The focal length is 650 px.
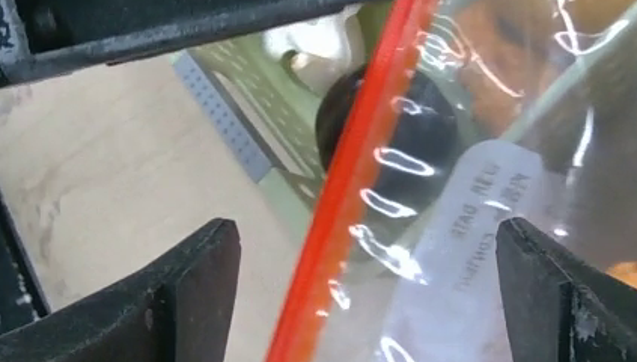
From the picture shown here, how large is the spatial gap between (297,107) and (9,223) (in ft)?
0.80

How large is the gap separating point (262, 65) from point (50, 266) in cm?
19.8

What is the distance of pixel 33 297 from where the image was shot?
0.44 meters

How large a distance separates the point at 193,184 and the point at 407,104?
0.21 m

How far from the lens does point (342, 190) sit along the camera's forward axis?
0.695ft

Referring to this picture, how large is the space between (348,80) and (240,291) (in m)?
0.14

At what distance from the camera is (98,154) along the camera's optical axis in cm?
44.4

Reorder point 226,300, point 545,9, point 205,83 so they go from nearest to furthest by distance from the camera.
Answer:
point 226,300 < point 545,9 < point 205,83

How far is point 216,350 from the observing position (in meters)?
0.13

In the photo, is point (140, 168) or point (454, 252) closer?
point (454, 252)

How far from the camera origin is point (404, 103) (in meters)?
0.21

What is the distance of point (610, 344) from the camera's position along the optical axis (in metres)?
0.08

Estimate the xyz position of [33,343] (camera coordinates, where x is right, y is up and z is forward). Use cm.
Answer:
(-3.4, -2.0, 8.2)

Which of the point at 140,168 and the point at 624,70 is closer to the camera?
the point at 624,70

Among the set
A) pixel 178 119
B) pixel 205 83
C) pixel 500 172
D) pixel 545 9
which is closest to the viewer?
pixel 500 172

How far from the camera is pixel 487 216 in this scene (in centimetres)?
22.4

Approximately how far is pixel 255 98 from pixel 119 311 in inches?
9.40

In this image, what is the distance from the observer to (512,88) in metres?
0.28

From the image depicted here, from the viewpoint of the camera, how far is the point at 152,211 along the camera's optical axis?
0.41m

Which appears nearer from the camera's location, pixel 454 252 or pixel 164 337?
pixel 164 337

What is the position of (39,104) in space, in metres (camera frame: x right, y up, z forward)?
(-0.201, 0.055, 0.486)

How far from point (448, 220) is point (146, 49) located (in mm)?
132

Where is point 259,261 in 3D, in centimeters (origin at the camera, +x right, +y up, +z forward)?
(-3.1, -4.4, 36.1)
